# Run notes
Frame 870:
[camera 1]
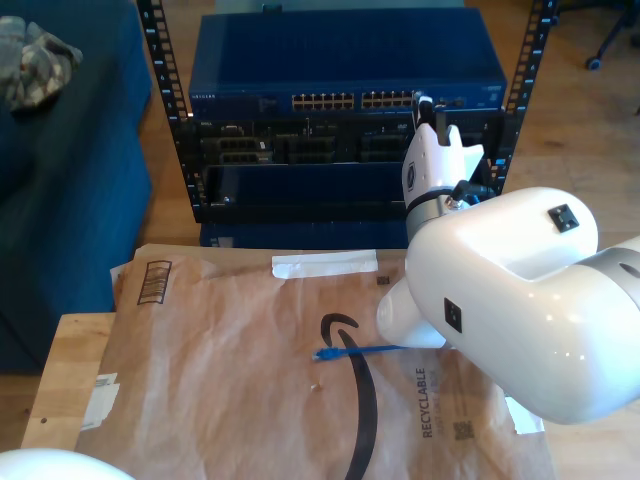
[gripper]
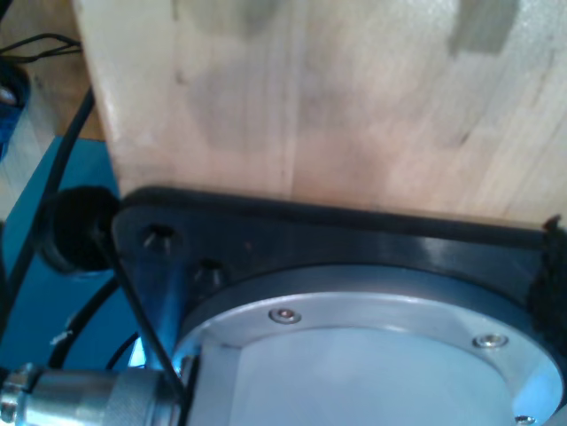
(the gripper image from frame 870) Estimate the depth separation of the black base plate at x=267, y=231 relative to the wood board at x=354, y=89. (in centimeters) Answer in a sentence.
Depth difference is 2.5 cm.
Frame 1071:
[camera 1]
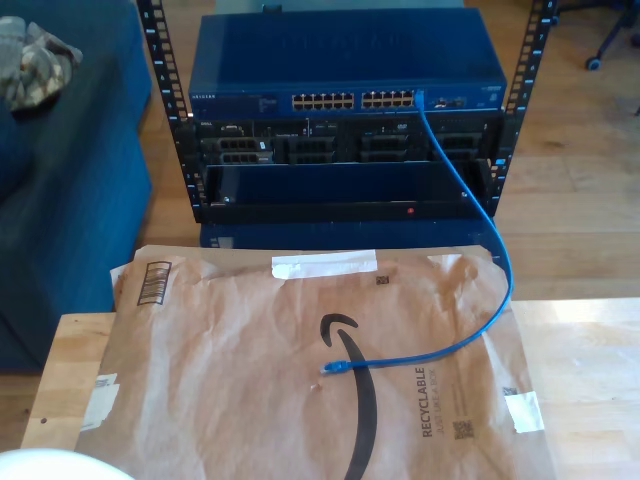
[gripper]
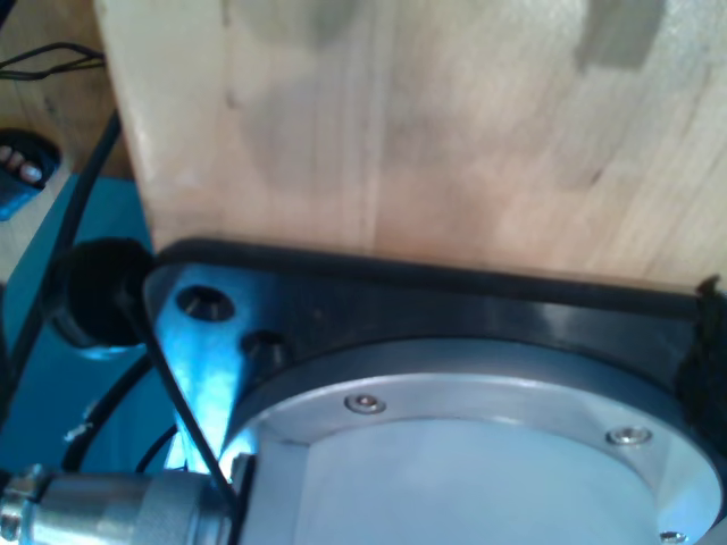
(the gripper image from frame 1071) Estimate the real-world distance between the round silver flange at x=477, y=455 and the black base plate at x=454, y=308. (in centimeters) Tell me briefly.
About 2.9 cm.
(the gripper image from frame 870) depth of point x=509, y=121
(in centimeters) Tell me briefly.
10.9 cm from the camera.
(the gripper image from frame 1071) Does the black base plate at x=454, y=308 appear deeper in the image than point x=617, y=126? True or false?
true
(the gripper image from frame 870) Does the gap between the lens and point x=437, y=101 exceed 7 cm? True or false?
true
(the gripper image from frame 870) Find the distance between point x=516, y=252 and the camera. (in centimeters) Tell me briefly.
13.1 cm.
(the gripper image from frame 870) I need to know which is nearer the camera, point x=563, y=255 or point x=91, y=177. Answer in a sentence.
Point x=563, y=255 is nearer the lens.
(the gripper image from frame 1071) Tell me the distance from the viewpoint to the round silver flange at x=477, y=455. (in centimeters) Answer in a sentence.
It's 13.3 cm away.
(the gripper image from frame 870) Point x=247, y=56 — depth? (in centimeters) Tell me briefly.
About 10.3 cm.
